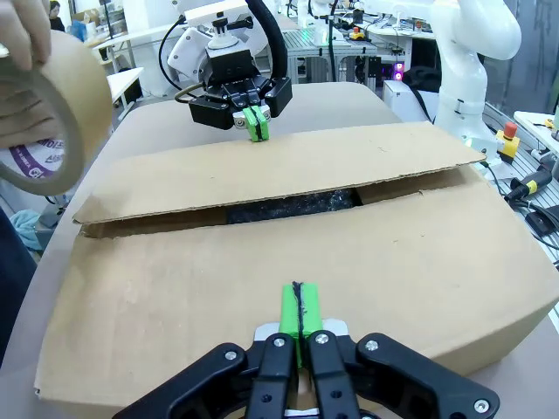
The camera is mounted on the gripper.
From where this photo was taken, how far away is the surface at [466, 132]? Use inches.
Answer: 23.7 in, roughly.
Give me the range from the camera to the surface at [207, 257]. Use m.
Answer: I'd say 0.201 m.
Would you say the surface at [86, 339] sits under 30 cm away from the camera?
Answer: yes
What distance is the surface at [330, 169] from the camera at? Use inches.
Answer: That's 10.4 in.
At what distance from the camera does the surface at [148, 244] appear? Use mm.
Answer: Its depth is about 214 mm.
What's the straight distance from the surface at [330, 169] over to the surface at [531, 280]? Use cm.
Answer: They're about 18.3 cm apart.
